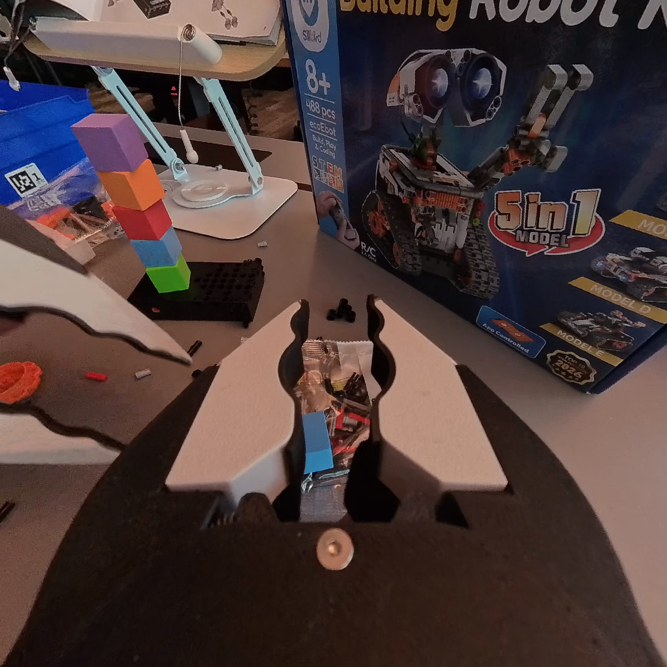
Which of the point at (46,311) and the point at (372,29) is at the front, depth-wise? Between the point at (46,311) and the point at (372,29), the lens is nearest to the point at (46,311).
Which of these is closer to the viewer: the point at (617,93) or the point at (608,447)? Out of the point at (617,93) and the point at (608,447), closest to the camera is the point at (617,93).
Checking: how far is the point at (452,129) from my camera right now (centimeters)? The scene depth at the point at (452,129) is 19.1 centimetres.
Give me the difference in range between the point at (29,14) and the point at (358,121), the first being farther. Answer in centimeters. The front-to-back separation from the point at (358,121) back to the point at (29,14) is 6.1 centimetres.
